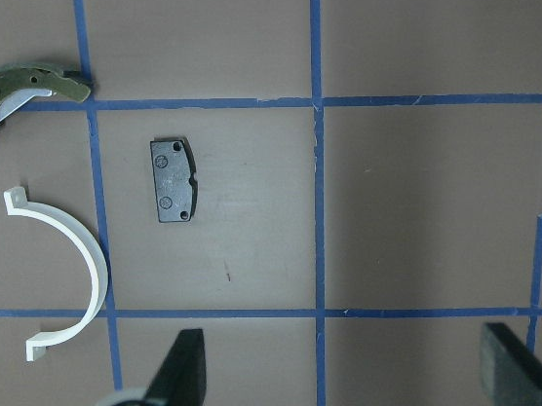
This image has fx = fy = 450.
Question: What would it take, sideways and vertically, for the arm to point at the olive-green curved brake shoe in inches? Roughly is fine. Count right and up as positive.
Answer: (-12, +4)

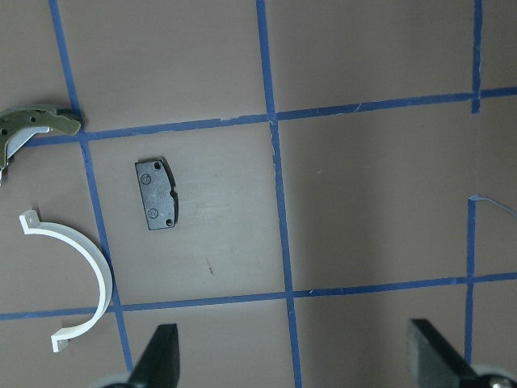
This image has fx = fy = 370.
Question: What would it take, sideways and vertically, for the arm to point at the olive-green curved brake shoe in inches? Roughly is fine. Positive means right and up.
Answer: (-12, +4)

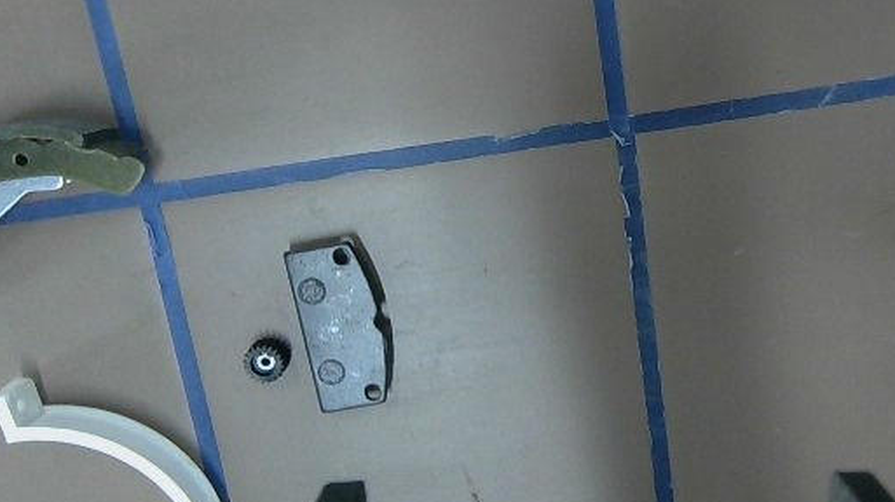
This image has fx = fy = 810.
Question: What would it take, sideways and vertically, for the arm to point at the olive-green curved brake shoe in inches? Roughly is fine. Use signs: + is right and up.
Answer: (-10, +2)

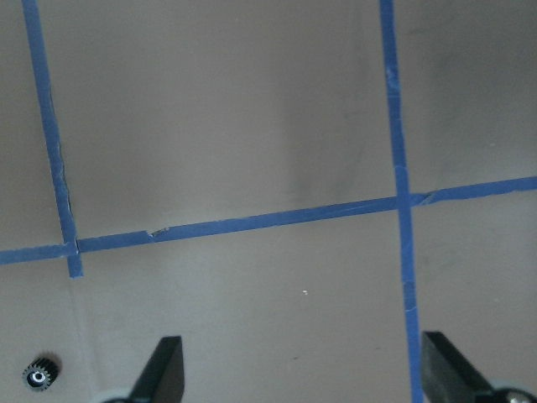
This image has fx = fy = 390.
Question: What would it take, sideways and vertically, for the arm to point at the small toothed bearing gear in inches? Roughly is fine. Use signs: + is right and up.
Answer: (-8, -4)

